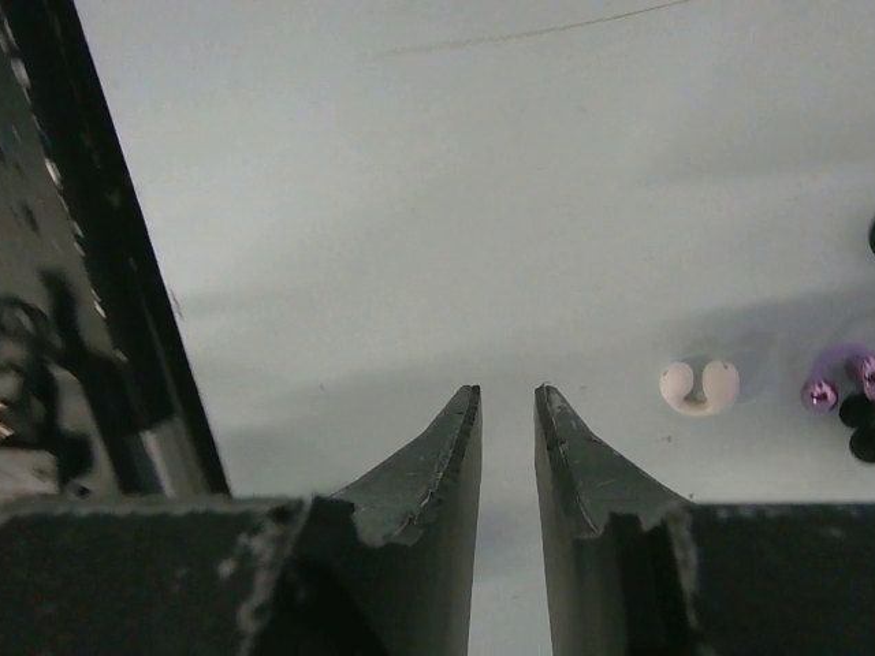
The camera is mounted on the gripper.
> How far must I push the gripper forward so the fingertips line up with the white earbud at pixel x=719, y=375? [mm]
42 mm
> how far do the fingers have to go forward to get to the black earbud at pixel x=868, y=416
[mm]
30 mm
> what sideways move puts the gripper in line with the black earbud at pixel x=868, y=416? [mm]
133 mm to the right
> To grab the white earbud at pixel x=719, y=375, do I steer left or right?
right
